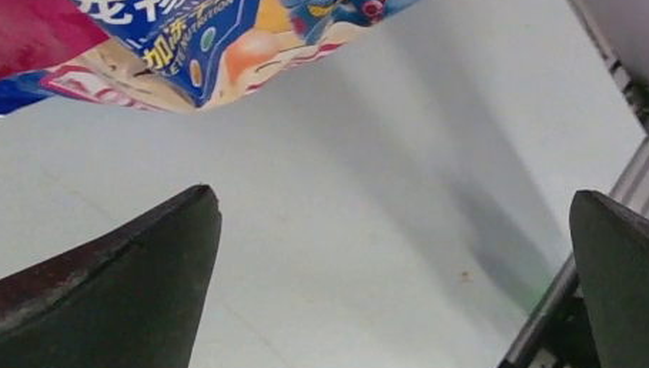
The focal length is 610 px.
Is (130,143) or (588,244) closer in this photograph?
(588,244)

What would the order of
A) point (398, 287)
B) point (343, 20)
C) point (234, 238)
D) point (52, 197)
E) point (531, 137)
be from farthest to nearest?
point (531, 137) → point (398, 287) → point (234, 238) → point (52, 197) → point (343, 20)

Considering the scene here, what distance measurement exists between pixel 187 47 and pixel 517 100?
372 mm

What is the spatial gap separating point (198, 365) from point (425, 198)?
20.7 centimetres

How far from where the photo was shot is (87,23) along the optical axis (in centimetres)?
27.0

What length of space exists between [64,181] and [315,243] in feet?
0.55

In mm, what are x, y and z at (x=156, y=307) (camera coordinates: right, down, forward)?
(-31, 22, 120)

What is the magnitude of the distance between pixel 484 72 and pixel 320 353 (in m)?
0.27

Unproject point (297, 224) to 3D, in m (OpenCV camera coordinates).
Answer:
(-0.018, 0.028, 0.444)

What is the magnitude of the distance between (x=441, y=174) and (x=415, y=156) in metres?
0.03

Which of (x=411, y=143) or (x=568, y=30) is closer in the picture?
(x=411, y=143)

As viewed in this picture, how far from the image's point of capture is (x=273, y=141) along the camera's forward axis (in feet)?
1.43

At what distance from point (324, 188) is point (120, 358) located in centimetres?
35.0

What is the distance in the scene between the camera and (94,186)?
0.39 m

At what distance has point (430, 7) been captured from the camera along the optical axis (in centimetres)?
49.8

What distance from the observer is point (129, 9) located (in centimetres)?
20.5

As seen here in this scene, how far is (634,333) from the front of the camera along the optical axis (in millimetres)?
105

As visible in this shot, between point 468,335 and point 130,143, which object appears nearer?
point 130,143

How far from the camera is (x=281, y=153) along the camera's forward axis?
17.26 inches

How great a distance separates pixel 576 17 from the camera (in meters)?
0.59

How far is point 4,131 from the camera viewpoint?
36.4cm

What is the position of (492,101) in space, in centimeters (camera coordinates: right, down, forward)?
(15.0, -7.3, 53.0)

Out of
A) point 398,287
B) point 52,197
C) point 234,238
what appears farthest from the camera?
point 398,287
